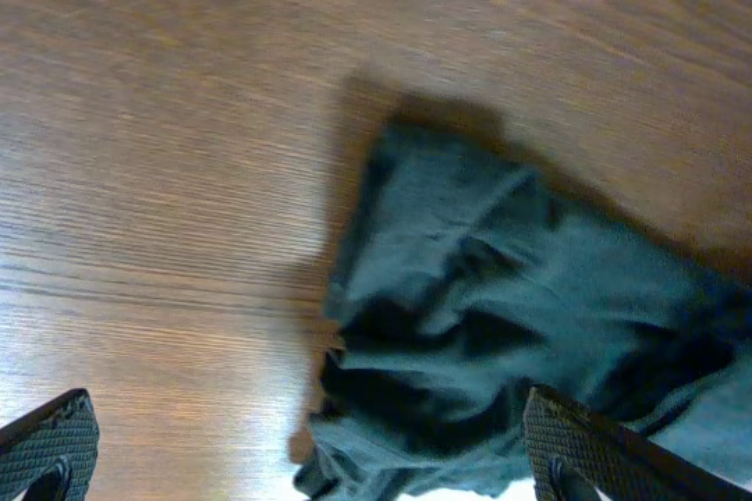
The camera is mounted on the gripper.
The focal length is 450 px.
1. Could you work out how far sideways the hand must move to line up with the fabric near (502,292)?
(A) right 0.087 meters
(B) left 0.087 meters
A
2. What advance is still needed to bring the fingertips level with the fabric?
(A) 0.107 meters
(B) 0.056 meters
(C) 0.205 meters
(D) 0.391 meters
A
